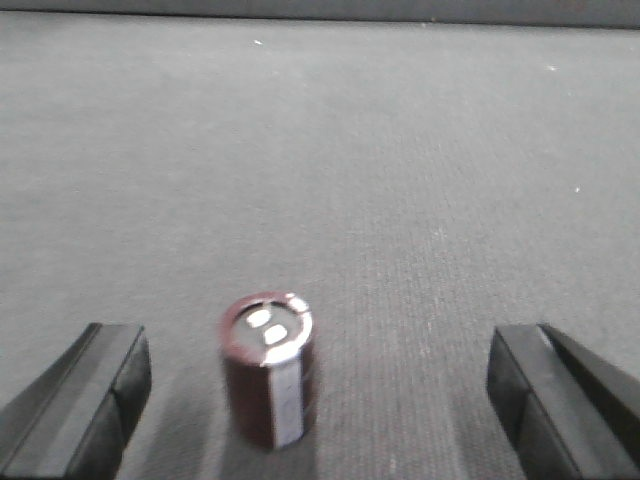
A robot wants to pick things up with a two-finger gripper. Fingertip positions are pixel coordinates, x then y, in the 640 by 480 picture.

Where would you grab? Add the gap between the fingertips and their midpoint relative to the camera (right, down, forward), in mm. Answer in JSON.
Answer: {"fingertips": [[186, 391], [346, 387]], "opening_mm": 52, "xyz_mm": [-17, 54, 161]}

